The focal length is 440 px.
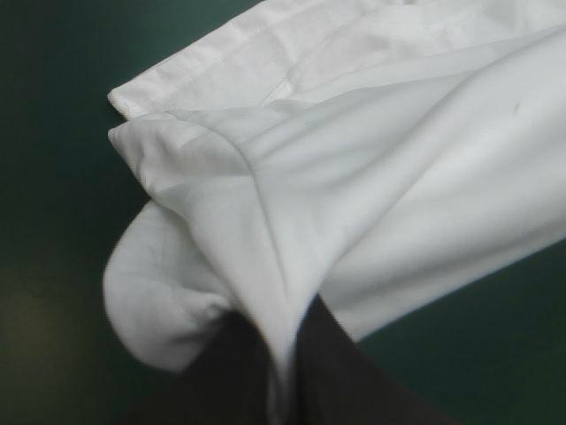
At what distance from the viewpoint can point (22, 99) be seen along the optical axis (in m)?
0.291

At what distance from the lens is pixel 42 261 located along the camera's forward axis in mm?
286

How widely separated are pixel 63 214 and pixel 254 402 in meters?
0.266

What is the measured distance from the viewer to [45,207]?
0.289 m

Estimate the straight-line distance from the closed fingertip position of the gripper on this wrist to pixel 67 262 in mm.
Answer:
221

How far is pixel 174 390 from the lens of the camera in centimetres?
6.8

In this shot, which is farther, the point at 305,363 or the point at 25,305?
the point at 25,305

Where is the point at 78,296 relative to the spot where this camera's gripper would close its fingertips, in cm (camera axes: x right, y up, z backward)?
(-13.2, -3.7, -16.7)

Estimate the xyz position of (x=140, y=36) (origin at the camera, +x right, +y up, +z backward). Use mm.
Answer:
(-96, 106, -304)

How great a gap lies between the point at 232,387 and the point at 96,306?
9.89 inches

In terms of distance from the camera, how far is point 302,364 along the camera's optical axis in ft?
0.249

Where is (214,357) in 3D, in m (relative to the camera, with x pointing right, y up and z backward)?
(-0.011, -0.029, -0.077)

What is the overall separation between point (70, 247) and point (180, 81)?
134mm

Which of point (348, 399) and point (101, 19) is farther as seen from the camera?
point (101, 19)

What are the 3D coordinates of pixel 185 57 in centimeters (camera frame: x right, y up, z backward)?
(-6.5, 9.3, -30.5)

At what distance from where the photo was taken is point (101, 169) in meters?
0.297

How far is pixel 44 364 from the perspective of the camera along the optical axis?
0.282m

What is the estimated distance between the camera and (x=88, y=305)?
28.8 cm

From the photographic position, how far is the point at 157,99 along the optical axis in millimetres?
296

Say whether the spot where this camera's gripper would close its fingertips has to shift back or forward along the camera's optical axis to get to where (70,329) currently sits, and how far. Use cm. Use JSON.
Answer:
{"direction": "forward", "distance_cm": 16.5}

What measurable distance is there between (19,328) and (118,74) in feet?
0.581

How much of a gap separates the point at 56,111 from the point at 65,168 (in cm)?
3.9

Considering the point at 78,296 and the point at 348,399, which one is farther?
the point at 78,296

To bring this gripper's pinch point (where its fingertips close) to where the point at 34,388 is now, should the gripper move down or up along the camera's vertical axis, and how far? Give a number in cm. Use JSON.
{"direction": "down", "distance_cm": 9.4}

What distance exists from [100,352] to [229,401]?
0.862 feet
